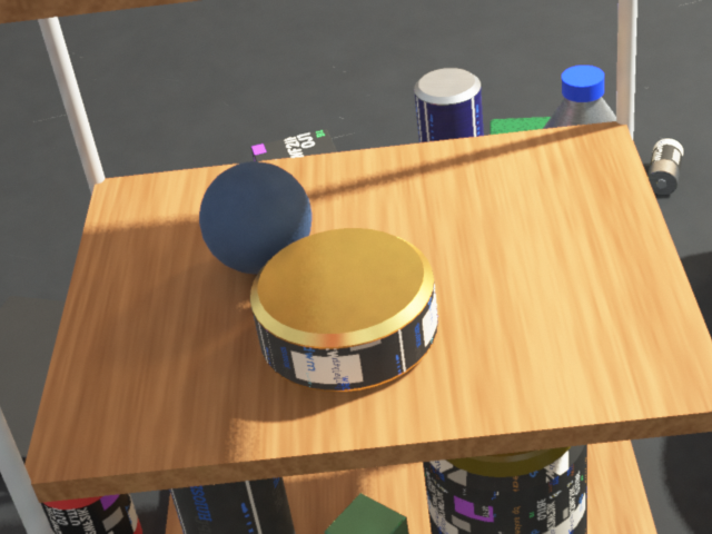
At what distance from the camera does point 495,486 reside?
24.20 inches

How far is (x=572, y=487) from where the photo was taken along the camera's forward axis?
63.3 cm

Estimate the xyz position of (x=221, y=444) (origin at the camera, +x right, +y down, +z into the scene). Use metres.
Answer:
(-0.059, 0.078, 0.531)

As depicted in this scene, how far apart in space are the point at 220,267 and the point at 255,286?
7.5cm

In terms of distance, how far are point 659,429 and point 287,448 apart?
16.0 centimetres

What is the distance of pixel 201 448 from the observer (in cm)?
53.0

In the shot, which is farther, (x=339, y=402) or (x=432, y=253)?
(x=432, y=253)

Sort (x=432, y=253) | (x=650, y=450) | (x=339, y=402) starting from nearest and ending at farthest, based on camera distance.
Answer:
(x=339, y=402)
(x=432, y=253)
(x=650, y=450)

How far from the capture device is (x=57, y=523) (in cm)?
75.8

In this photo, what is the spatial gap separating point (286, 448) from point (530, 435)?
0.344ft

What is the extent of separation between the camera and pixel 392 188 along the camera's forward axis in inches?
26.37

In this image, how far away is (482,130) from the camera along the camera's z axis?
0.978m

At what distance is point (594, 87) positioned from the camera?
85.4cm

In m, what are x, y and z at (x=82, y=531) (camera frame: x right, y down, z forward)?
(-0.170, 0.164, 0.758)

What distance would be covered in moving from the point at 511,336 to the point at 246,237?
0.445 feet

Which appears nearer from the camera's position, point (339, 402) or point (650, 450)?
point (339, 402)

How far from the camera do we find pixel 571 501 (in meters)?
0.639
